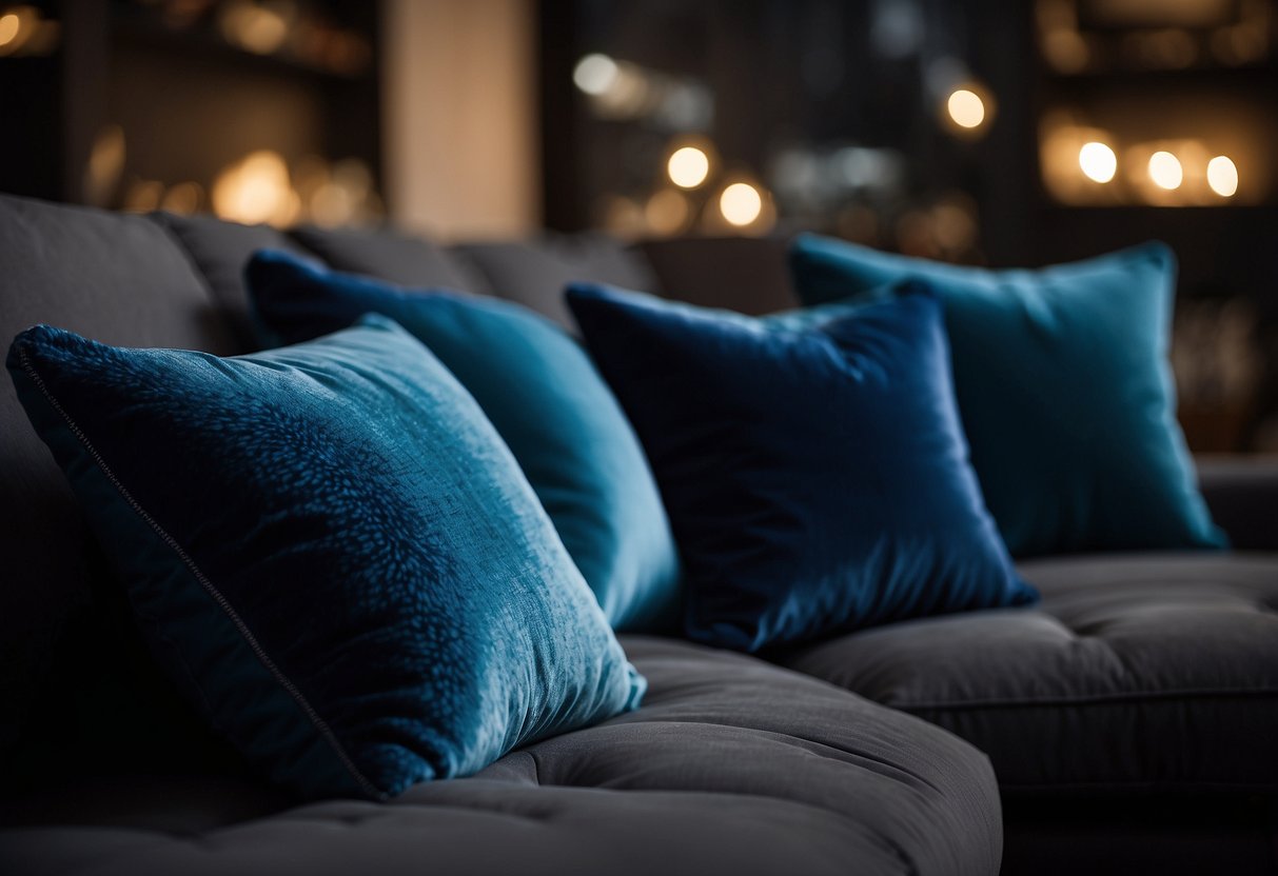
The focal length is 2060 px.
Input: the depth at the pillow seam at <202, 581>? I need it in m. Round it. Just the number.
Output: 1.5
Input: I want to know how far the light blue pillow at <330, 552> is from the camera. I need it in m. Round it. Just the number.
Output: 1.5
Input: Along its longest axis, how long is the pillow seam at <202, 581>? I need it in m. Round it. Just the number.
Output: 0.4
